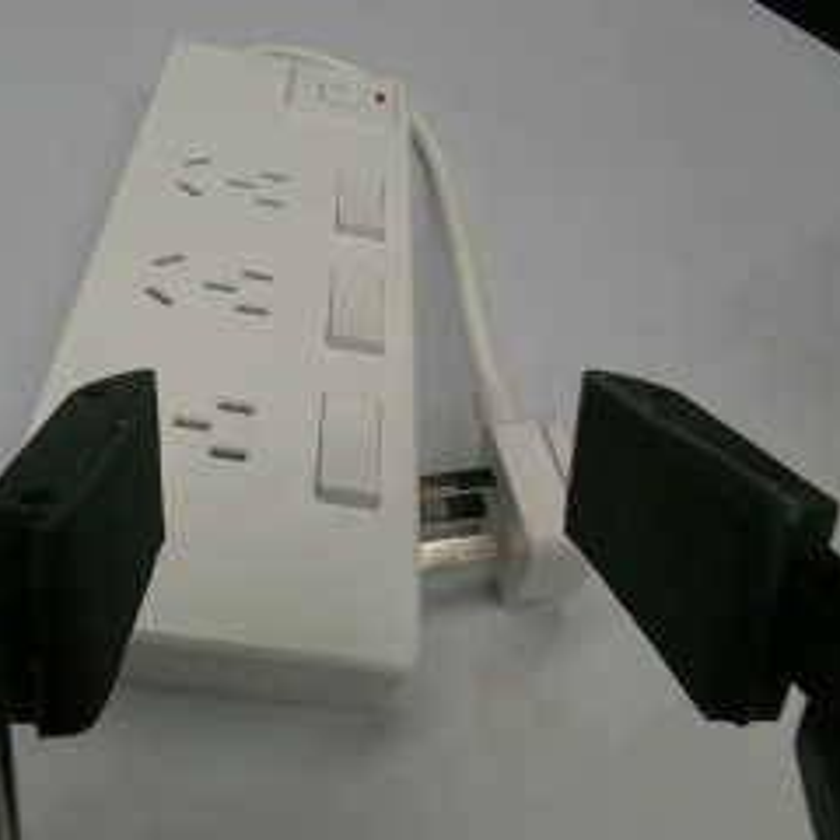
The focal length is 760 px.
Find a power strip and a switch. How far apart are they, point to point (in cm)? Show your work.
Power strip: at (246, 292), depth ≈ 19.5 cm
Switch: at (348, 474), depth ≈ 16.3 cm
Offset in the image plane ≈ 5.1 cm
Depth offset = 19.5 - 16.3 = 3.2 cm
Total distance = sqrt(offset in the image plane^2 + depth offset^2) = sqrt(5.1^2 + 3.2^2) = 6.0 cm
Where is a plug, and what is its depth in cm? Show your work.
Position in the image: (523, 442)
Opposite edges: (524, 417), (546, 601)
Apparent span = sqrt((546 - 524)^2 + (601 - 417)^2) = 185 px
Real span ≈ 4.2 cm
Depth = focal length * real span / apparent span = 760 * 4.2 / 185 = 17.3 cm
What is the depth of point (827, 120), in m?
0.36
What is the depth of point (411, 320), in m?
0.20
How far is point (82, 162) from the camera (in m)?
0.26
